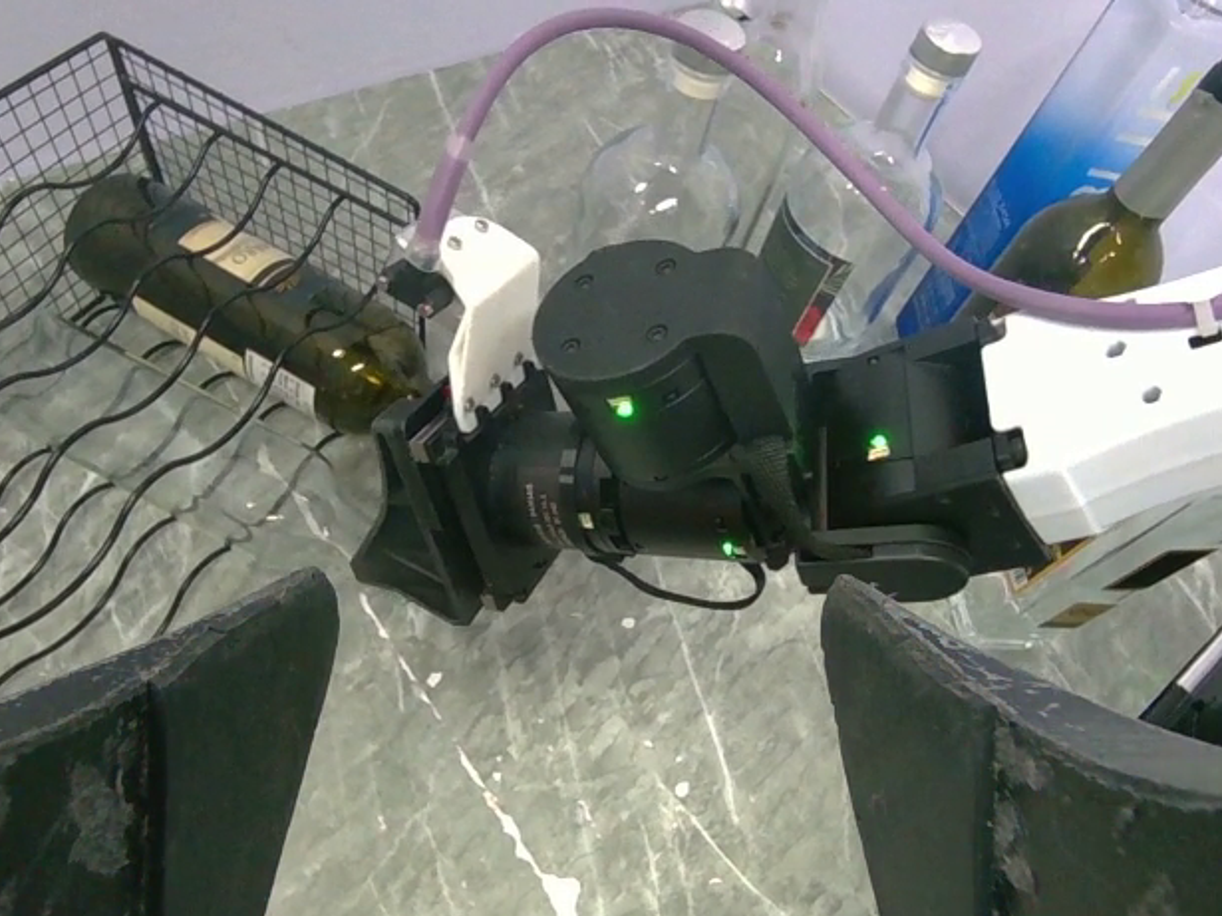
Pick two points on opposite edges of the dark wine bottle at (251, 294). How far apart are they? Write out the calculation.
True span: about 7.1 cm
Opposite edges: (214, 360), (277, 250)
Span in the image = sqrt((277 - 214)^2 + (360 - 250)^2) = 127 px
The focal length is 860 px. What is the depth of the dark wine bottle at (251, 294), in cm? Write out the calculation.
Depth = focal length * true span / span in the image = 860 * 7.1 / 127 = 48.1 cm
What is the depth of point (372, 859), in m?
0.404
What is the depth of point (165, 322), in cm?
48.3
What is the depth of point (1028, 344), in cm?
26.5
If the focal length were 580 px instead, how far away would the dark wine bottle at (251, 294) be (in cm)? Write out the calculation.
Depth = focal length * true span / span in the image = 580 * 7.1 / 127 = 32.4 cm
